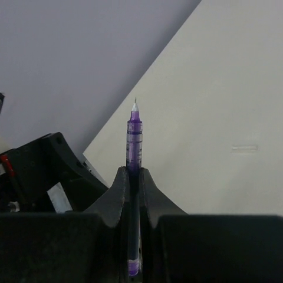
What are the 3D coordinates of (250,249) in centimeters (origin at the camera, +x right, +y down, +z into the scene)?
(1.5, 1.5, 3.2)

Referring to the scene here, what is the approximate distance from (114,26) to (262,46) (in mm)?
351

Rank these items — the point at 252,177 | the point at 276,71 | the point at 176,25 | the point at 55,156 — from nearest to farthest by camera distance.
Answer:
the point at 55,156
the point at 252,177
the point at 276,71
the point at 176,25

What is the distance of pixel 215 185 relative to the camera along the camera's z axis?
0.391 m

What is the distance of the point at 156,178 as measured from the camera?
1.531 ft

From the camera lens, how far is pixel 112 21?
58.0 centimetres

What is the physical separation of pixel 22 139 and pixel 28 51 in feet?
0.708

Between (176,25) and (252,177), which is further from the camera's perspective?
(176,25)

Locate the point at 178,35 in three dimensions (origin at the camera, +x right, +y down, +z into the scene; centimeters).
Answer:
(10.3, -29.7, 64.9)

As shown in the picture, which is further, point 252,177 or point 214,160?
point 214,160

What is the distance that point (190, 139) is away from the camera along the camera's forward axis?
0.463 meters

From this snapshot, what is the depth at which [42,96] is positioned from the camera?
1.848ft

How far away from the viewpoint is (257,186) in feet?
1.151

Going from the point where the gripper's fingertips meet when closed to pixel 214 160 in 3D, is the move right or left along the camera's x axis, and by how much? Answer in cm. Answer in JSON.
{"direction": "right", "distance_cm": 13.4}

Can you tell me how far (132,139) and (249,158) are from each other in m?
0.304

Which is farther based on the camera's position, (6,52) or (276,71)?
(6,52)

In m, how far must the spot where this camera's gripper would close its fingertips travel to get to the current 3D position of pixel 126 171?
0.017

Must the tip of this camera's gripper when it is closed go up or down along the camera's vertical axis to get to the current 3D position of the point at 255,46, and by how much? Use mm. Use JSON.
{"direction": "up", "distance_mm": 217}

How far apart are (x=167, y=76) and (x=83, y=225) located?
59.0 cm

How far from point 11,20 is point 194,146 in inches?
17.67

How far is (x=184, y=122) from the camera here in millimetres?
491

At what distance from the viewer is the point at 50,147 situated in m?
0.223

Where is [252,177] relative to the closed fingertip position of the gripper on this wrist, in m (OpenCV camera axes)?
(0.178, 0.036, 0.213)

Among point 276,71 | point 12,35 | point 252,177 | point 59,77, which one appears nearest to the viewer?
point 252,177

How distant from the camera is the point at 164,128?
1.694 ft

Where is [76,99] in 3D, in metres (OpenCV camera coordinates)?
(-0.173, -0.113, 0.617)

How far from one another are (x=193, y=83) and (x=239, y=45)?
4.82 inches
